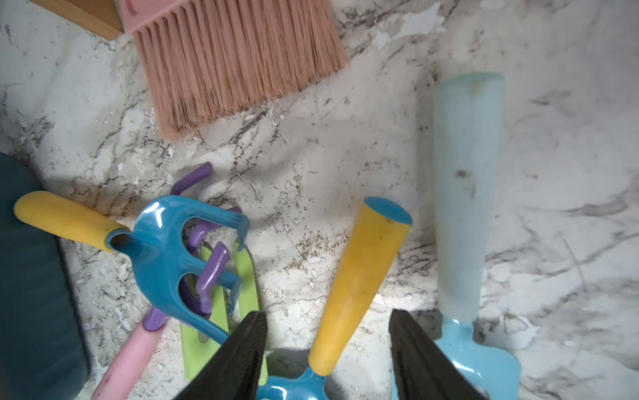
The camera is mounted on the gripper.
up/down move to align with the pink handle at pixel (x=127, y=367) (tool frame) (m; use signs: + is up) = -0.097
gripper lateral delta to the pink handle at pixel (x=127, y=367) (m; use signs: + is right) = -0.150
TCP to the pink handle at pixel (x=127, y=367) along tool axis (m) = 0.036
